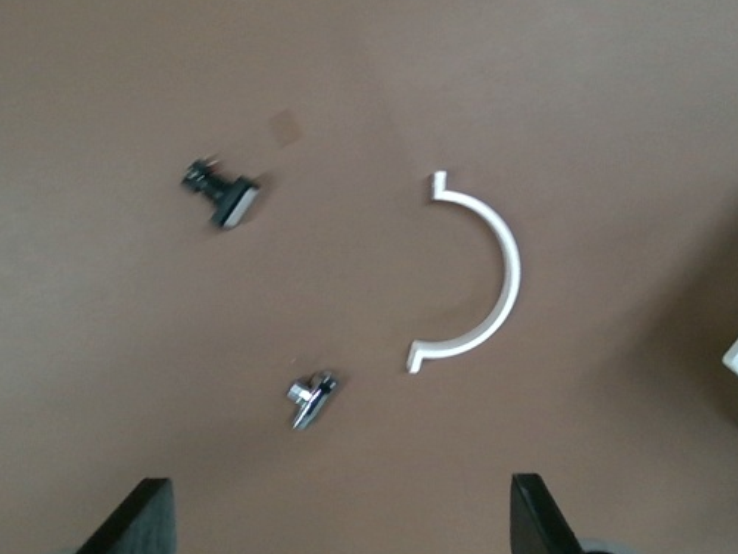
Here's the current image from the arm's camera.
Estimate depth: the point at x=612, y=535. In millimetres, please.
606 millimetres
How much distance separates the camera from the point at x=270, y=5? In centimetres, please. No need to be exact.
52 centimetres
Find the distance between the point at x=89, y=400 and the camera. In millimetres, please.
566 millimetres
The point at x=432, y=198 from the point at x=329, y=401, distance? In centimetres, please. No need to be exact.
23 centimetres
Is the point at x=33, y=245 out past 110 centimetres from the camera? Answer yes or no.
No
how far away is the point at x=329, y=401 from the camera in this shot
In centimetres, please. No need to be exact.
57 centimetres
